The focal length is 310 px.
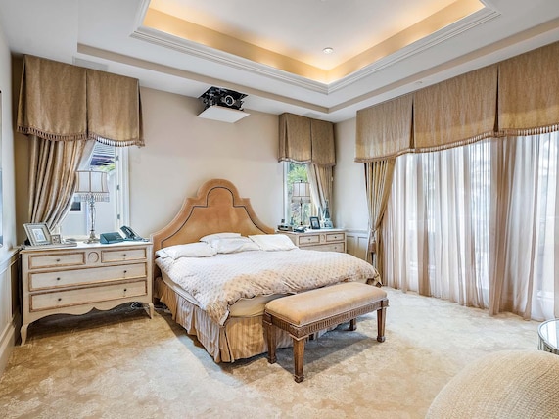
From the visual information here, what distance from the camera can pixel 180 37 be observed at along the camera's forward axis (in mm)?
2967

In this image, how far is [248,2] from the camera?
9.45 feet

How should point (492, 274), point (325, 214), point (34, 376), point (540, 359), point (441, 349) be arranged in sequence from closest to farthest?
point (540, 359) < point (34, 376) < point (441, 349) < point (492, 274) < point (325, 214)

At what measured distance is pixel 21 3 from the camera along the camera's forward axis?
88.5 inches

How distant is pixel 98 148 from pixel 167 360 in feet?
8.62

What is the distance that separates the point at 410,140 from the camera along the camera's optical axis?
4.25 meters

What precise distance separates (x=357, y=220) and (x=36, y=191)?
4416 mm

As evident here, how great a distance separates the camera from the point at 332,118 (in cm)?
532

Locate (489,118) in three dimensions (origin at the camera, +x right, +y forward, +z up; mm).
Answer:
(2303, 3419, 997)

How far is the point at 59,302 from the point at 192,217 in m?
1.70

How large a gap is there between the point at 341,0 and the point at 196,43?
1435 millimetres

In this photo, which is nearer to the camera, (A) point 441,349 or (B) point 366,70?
(A) point 441,349

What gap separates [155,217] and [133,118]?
123cm

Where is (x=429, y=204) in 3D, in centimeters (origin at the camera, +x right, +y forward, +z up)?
(205, 425, 7)

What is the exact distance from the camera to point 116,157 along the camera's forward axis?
3749 mm

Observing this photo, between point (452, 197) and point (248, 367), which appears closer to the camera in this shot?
point (248, 367)

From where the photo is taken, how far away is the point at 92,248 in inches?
120

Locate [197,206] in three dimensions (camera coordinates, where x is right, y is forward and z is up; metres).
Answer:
(-1.11, 4.12, 0.05)

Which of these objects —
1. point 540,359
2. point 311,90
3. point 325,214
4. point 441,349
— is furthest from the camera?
point 325,214

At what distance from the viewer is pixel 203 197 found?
4.18 m

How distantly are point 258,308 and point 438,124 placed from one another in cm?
318

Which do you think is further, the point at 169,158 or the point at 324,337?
the point at 169,158

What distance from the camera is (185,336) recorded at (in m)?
2.94
